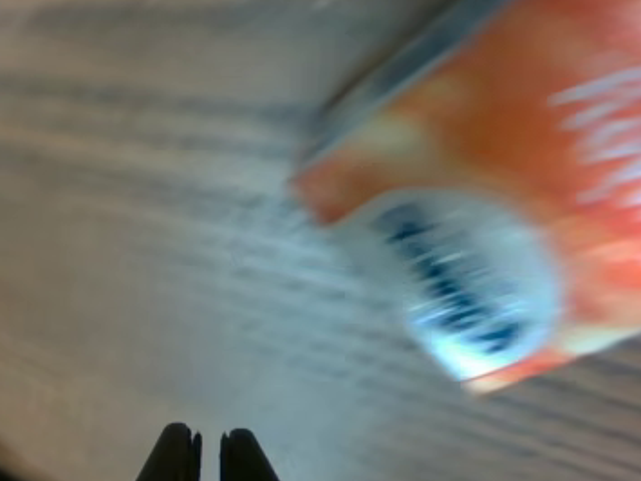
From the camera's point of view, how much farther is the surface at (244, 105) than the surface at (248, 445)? Something like 4 cm.
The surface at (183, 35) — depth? It's about 12 cm away.
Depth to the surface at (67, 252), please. The depth is 15 cm.
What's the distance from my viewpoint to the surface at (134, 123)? Approximately 13 cm.
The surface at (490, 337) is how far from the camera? It's 10 cm away.
